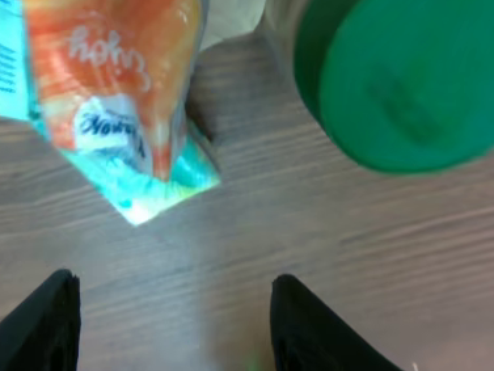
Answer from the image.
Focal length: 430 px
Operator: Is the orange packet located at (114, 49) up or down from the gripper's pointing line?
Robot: up
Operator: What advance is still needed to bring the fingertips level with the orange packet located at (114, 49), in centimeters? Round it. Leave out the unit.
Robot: 5
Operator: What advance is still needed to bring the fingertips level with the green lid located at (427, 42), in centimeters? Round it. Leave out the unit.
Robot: 3
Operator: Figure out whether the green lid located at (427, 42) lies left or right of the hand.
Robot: right
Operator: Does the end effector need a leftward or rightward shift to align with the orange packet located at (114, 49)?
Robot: left
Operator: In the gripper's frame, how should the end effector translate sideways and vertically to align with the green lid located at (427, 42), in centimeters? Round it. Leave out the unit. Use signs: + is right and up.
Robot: (6, 5)
